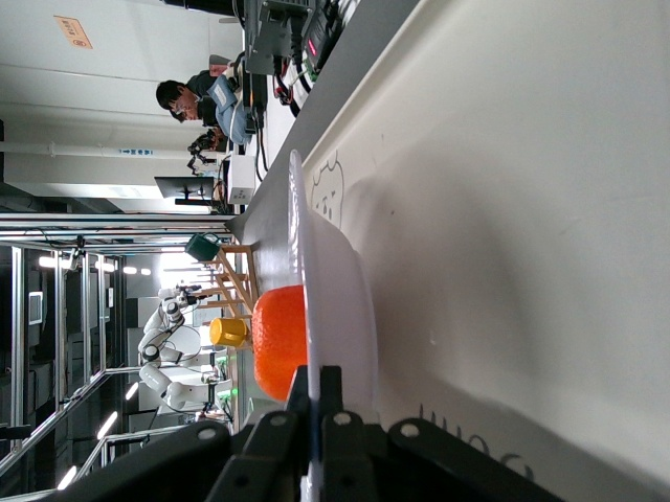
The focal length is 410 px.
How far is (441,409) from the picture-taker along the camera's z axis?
18.1 cm

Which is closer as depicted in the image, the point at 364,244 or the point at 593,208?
the point at 593,208

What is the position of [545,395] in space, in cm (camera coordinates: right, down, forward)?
(6.4, 4.4, 12.4)

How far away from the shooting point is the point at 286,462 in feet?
0.329

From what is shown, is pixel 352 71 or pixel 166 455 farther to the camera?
pixel 352 71

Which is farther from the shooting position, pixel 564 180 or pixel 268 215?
pixel 268 215

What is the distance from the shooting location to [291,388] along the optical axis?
0.463 ft

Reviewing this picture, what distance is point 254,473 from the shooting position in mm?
89

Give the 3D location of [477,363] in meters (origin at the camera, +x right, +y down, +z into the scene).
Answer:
(0.054, 0.043, 0.156)

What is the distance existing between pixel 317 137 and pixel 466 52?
26.3 cm

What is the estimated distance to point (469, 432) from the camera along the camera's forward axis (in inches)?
6.35

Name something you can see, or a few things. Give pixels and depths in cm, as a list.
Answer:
- orange [278, 350]: 20.7 cm

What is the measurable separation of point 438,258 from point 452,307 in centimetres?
2.4

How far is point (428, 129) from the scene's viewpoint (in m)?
0.190

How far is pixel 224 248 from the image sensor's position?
44.78 inches

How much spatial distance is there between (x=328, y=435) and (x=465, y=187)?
107mm

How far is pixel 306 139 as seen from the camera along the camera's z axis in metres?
0.465

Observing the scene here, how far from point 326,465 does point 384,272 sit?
0.153 m
